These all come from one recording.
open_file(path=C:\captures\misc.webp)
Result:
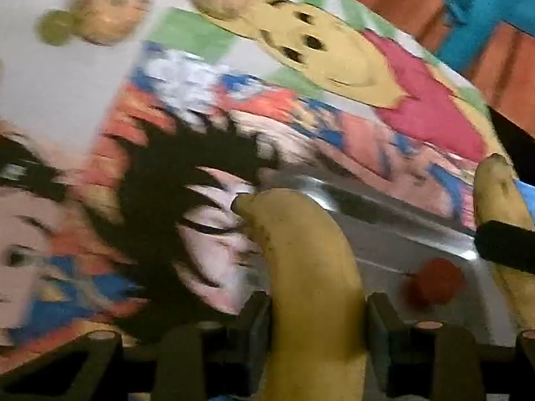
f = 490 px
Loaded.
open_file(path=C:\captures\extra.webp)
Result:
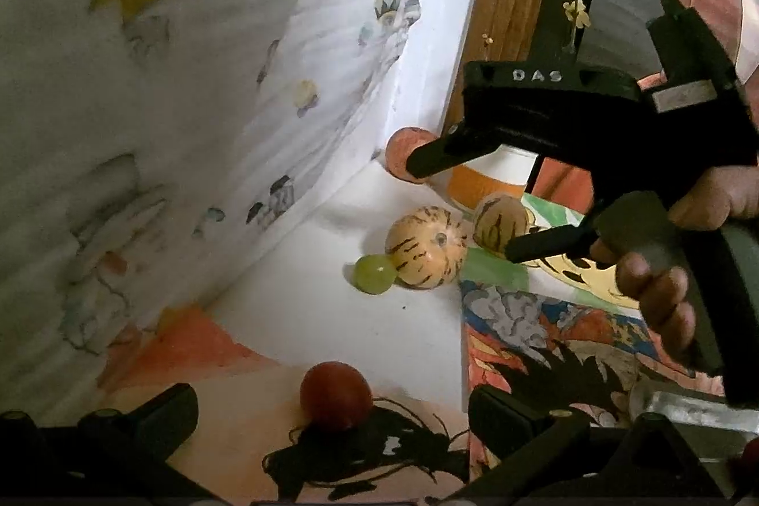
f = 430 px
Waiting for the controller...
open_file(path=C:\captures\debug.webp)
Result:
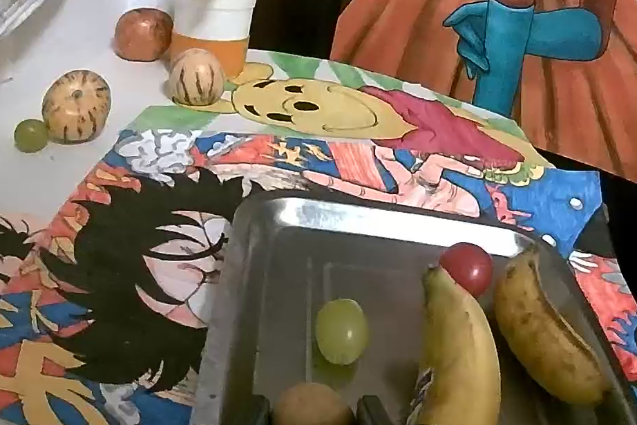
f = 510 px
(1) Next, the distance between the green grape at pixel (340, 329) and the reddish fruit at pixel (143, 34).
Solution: 0.423 m
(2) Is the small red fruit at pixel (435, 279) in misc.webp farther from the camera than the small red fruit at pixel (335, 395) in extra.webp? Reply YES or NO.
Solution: YES
